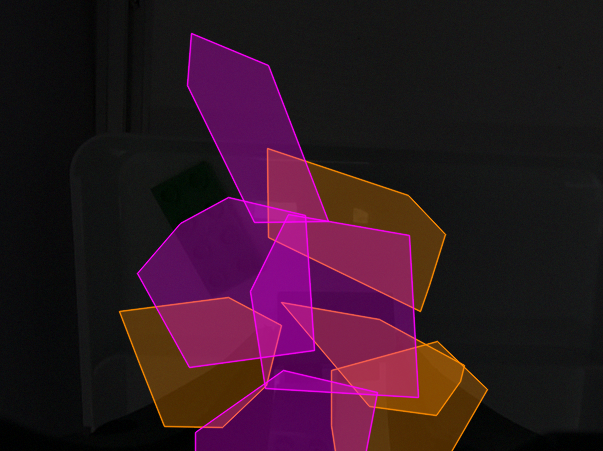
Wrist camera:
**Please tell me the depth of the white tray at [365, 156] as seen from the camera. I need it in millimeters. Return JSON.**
{"value_mm": 245}

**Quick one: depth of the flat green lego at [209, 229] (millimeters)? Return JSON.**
{"value_mm": 239}

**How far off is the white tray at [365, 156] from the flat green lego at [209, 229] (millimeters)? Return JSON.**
{"value_mm": 89}

